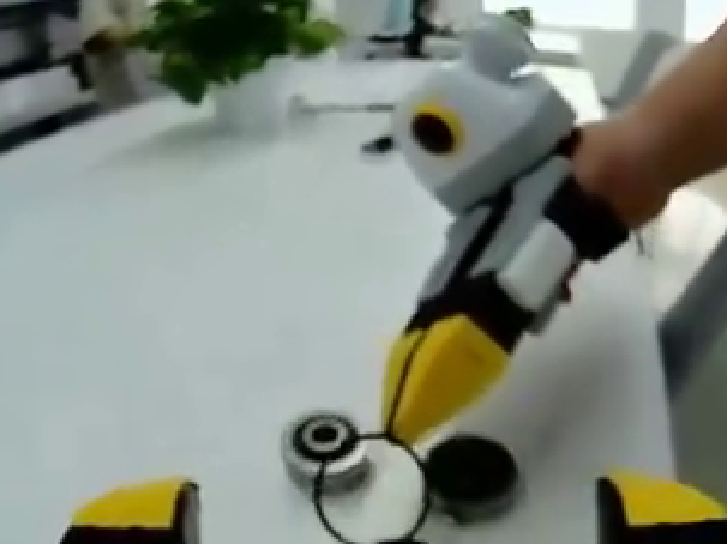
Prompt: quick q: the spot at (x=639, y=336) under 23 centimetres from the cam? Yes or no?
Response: no

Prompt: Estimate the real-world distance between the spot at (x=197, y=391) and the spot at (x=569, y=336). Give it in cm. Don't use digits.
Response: twenty-three centimetres

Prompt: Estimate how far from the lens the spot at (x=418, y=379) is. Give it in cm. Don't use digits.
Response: eighteen centimetres

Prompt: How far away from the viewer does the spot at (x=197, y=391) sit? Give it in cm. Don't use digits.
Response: twenty-eight centimetres

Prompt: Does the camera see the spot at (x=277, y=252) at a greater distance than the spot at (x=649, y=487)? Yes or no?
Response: yes

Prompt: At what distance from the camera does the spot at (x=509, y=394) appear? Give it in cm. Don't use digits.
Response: twenty-seven centimetres

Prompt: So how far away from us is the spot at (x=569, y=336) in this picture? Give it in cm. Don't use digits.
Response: thirty-one centimetres

